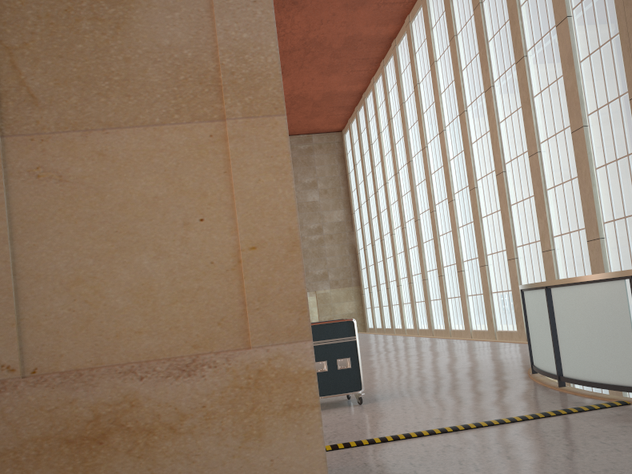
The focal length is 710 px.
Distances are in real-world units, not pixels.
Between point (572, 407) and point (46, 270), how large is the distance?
7016 mm

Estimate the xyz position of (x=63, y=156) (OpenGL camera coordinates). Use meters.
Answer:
(-2.20, 0.70, -6.30)

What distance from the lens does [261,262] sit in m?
6.35

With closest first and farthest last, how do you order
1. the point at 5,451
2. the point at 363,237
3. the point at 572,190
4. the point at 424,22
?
1. the point at 5,451
2. the point at 572,190
3. the point at 424,22
4. the point at 363,237

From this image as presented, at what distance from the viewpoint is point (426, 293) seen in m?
40.9

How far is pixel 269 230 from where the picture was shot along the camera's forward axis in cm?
640

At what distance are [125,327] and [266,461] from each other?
1692mm

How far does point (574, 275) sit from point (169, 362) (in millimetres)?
19829

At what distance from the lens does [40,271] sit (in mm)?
6157

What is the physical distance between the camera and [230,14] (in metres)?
6.60

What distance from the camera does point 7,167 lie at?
20.4 ft

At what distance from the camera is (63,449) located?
19.6ft

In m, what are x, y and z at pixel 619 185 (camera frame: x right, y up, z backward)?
(8.78, 1.49, -20.18)

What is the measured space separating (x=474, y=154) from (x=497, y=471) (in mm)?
26104

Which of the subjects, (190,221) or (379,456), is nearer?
(190,221)

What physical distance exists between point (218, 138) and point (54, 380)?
99.3 inches

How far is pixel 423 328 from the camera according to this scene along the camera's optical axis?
42765mm

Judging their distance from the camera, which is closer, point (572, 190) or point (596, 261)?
point (596, 261)

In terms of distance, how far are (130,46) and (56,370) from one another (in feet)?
9.56

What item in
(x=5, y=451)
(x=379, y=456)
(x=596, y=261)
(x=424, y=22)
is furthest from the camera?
(x=424, y=22)

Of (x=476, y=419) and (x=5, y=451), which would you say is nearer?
(x=5, y=451)

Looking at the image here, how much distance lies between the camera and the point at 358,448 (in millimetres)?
8526

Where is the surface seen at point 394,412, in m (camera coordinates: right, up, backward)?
(1.23, -2.77, -11.04)
